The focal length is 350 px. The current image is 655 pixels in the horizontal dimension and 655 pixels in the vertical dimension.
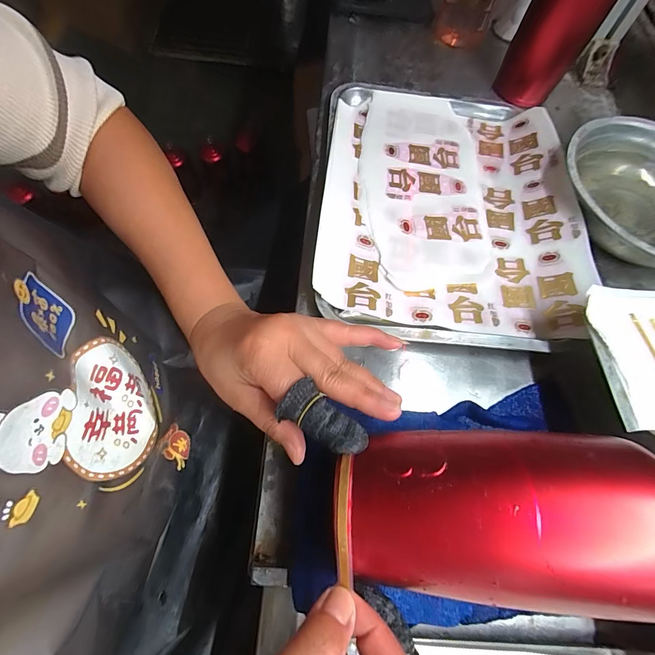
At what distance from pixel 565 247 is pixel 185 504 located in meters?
0.42

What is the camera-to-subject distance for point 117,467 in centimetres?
21.8

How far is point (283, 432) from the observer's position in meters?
0.22

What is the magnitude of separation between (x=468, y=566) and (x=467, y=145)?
44.4cm

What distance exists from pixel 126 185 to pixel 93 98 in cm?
6.5

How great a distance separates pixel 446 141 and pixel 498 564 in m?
0.43

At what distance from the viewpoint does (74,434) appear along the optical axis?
0.632ft

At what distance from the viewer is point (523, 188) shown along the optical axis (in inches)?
15.94

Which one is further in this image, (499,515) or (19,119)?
(19,119)

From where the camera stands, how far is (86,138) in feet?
0.89

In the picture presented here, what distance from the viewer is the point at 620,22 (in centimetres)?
48.6

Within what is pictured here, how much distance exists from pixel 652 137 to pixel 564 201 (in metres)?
0.16

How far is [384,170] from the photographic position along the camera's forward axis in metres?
0.40

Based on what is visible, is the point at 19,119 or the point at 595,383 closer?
the point at 19,119

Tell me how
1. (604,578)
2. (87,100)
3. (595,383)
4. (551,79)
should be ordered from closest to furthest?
1. (604,578)
2. (87,100)
3. (595,383)
4. (551,79)

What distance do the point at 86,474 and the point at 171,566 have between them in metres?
0.12

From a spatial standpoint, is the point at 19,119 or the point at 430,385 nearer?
the point at 19,119

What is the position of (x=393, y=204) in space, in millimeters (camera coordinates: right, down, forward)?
(72, -134, 382)

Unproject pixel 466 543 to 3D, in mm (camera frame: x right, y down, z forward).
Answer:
(70, 109, 177)

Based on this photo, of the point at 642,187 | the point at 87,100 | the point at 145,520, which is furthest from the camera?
the point at 642,187

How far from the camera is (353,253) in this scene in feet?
1.14

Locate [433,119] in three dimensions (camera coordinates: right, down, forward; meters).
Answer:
(0.133, -0.261, 0.442)

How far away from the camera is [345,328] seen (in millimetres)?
256
